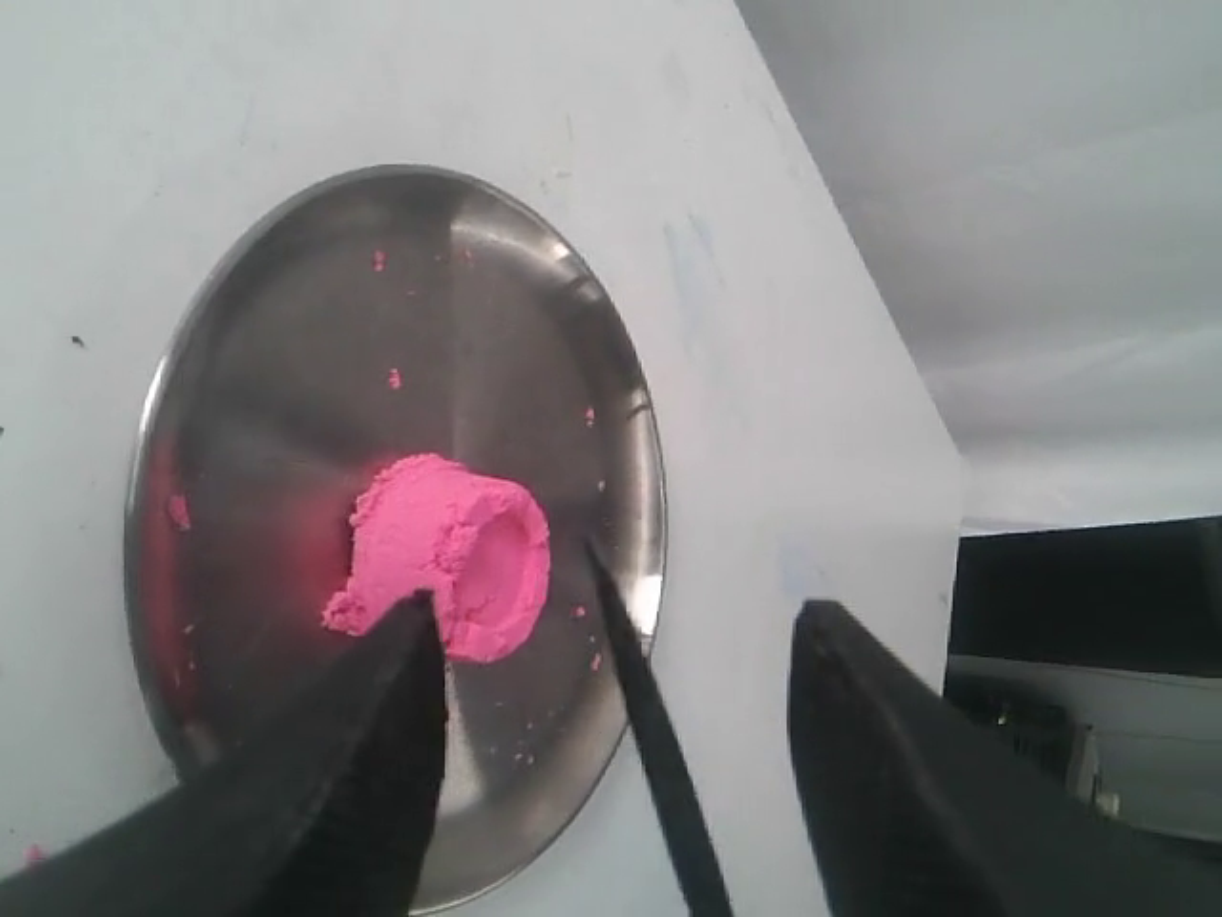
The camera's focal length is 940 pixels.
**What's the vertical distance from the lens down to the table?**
The lens's height over the table is 254 millimeters.

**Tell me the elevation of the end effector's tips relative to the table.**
The fingertips are 186 millimeters off the table.

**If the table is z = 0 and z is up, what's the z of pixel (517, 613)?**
Relative to the table, the height of pixel (517, 613) is 38 millimeters.

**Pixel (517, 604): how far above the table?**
Pixel (517, 604) is 37 millimeters above the table.

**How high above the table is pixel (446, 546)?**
Relative to the table, the height of pixel (446, 546) is 40 millimeters.

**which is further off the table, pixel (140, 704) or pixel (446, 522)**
The one that's higher is pixel (446, 522).

